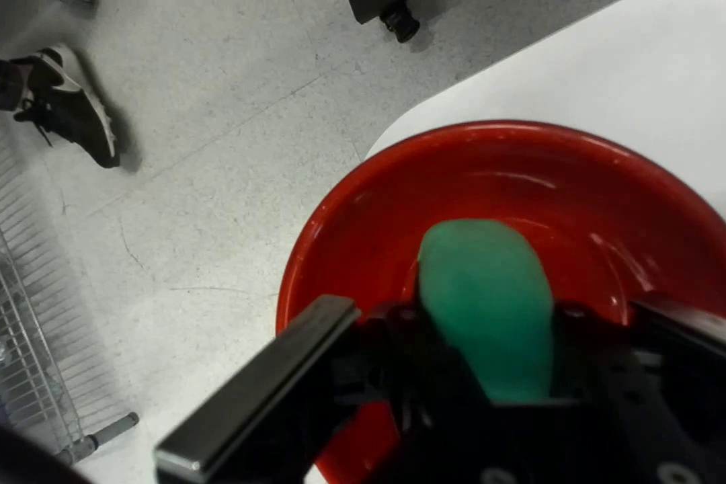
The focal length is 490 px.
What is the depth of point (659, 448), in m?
0.074
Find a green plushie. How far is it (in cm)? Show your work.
Location: (485, 294)
Edges: (427, 311), (552, 311)
Span in pixels = 552 - 427 = 125 px
Real span ~ 3.4 cm
Depth = focal length * real span / span in pixels = 490 * 3.4 / 125 = 13.3 cm
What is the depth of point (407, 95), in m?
0.696
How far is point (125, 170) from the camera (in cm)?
88.0
